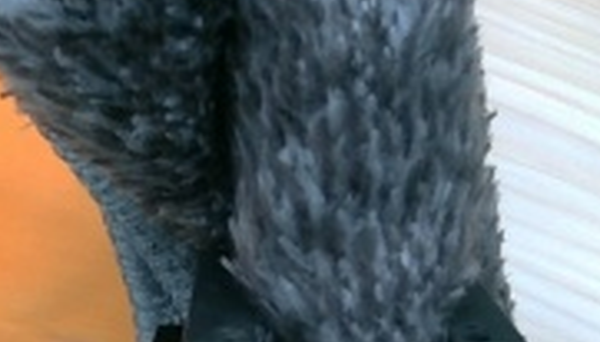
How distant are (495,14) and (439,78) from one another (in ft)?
0.650

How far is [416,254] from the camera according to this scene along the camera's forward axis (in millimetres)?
76

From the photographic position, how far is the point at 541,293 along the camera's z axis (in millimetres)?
217

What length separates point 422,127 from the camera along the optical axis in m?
0.076

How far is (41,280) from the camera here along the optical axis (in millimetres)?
128

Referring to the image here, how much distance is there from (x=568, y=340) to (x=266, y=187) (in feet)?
0.542

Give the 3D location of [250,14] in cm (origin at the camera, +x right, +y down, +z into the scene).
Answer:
(-0.5, -1.6, 7.6)

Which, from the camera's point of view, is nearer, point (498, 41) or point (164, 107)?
point (164, 107)

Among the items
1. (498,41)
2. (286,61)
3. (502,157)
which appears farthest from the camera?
(498,41)

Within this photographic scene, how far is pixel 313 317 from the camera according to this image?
74mm

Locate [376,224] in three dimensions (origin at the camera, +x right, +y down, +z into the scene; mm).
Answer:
(8, 6, 75)

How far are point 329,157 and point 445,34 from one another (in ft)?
0.058

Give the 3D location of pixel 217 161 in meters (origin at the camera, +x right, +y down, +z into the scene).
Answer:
(-0.010, -0.001, 0.086)

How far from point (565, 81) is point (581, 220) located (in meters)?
0.051

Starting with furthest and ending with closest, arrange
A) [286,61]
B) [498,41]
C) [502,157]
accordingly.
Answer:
[498,41]
[502,157]
[286,61]

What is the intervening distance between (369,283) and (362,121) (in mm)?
17

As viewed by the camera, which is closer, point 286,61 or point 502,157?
point 286,61

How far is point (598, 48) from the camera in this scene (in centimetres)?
25.9

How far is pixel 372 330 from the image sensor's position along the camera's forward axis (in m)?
0.074

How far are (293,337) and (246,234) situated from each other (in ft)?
0.040

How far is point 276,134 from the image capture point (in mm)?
75

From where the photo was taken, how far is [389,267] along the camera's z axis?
7.5 cm
